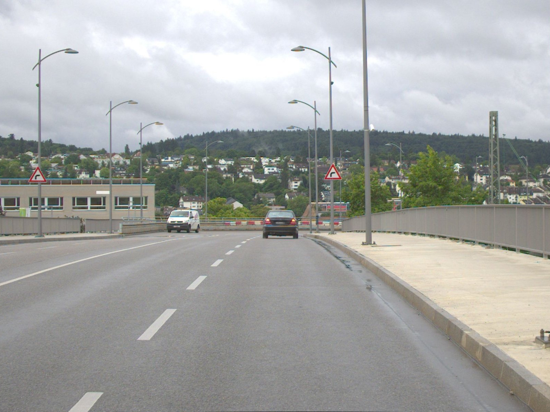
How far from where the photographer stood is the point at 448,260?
72.2ft

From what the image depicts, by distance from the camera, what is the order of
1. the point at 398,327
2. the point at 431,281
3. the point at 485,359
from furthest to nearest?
the point at 431,281 → the point at 398,327 → the point at 485,359

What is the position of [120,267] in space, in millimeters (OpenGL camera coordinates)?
(-2863, -1127, -21879)

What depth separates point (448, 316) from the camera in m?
13.0

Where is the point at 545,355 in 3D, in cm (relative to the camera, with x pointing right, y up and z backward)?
(229, -126, -995)

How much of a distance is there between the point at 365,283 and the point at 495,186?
60.3 m

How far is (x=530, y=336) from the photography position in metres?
11.2

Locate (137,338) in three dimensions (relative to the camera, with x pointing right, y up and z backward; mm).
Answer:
(-1410, -1349, -12085)

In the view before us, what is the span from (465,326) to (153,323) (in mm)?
3562

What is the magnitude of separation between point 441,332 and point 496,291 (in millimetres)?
2936

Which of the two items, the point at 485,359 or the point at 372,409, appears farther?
the point at 485,359

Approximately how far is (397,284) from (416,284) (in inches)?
67.3

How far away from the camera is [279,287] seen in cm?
1810

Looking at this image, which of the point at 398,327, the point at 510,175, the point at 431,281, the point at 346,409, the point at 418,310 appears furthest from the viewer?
the point at 510,175

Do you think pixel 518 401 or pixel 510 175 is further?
pixel 510 175

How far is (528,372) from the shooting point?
9.14 m

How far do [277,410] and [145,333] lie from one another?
4157 mm

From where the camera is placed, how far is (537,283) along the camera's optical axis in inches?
656

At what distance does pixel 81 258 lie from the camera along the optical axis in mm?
24623

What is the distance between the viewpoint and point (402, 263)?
2142cm

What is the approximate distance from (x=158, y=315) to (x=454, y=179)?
6492cm

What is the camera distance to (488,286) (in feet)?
53.9

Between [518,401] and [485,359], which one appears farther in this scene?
[485,359]
